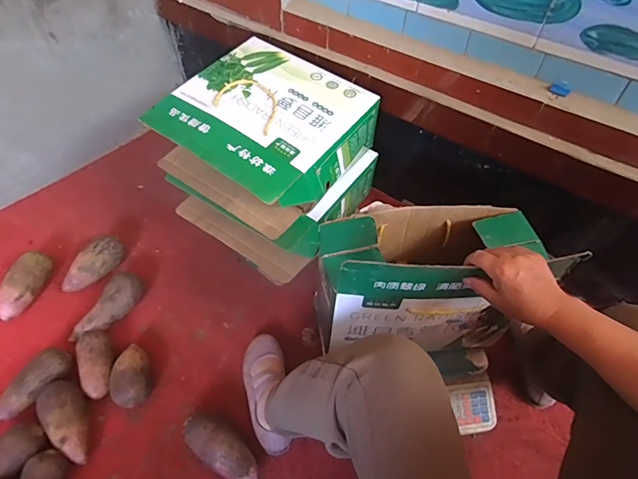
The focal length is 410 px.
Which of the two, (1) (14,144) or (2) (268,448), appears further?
(1) (14,144)

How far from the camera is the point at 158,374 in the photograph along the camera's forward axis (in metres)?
0.864

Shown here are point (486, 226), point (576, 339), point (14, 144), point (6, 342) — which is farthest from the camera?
point (14, 144)

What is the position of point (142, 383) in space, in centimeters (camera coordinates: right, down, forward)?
(-34.5, 28.1, 80.5)

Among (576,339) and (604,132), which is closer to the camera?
(576,339)

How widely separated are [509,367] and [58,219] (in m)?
1.167

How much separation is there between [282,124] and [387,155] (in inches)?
15.16

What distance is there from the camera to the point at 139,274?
1025mm

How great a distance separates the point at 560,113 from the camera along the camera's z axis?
0.756 m

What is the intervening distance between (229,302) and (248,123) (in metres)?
0.425

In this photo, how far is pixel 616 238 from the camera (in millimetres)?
839

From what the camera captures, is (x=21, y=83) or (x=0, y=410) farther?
(x=21, y=83)

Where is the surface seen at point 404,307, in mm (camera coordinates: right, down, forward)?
(128, 102, 618)

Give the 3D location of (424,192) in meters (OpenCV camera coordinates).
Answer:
(0.281, -0.125, 1.102)

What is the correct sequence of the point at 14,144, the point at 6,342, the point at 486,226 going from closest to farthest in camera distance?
the point at 486,226
the point at 6,342
the point at 14,144

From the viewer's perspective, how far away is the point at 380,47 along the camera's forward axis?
890 mm

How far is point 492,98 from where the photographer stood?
81.1 centimetres

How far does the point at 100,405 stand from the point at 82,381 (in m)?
0.059

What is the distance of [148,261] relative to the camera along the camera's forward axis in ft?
3.458

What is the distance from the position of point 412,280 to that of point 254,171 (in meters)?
0.348

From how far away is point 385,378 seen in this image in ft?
1.462

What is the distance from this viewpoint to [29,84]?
1018 millimetres

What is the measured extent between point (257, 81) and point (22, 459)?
806 mm
